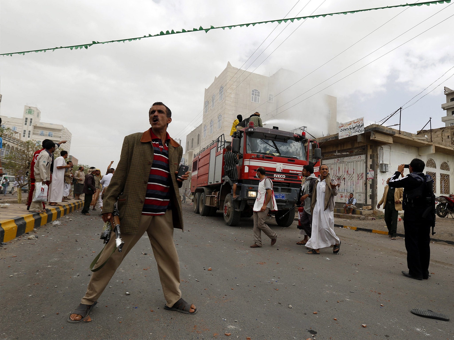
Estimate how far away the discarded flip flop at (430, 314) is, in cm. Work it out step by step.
Edge pixels: (411, 310), (448, 317)
Physical size ≈ 38.4 cm
Apparent size = √((448 - 411)² + (317 - 310)²) = 38 px
Focal length ≈ 290 px
Distance = focal length × physical size / apparent size = 290 × 38.4 / 38 = 293.1 cm
